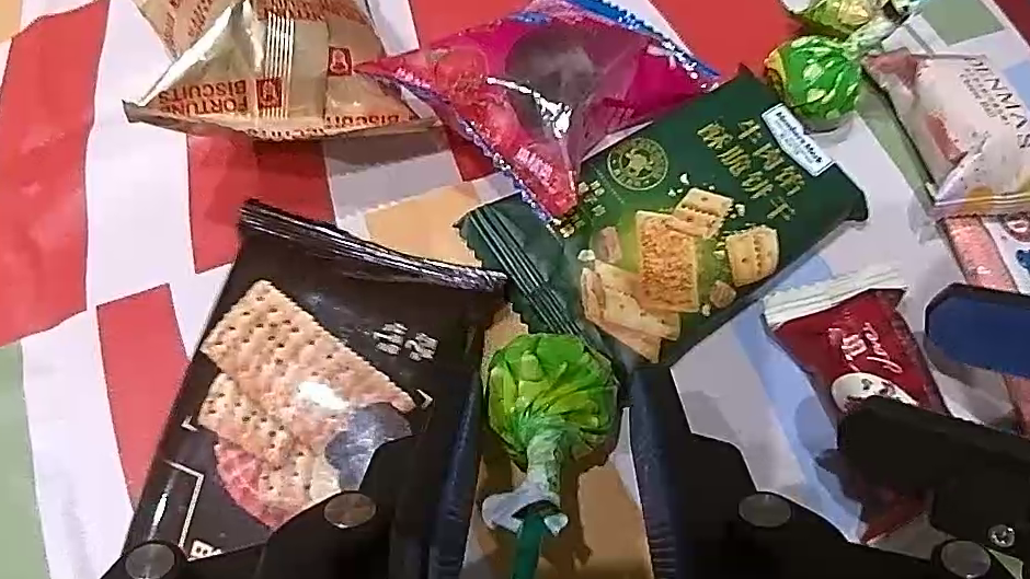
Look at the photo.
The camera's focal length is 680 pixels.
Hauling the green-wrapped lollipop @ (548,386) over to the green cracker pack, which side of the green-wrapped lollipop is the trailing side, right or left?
left
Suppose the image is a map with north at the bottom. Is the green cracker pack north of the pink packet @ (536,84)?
yes
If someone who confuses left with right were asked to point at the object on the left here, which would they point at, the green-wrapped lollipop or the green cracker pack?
the green cracker pack
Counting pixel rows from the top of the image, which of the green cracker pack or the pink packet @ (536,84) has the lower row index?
the pink packet
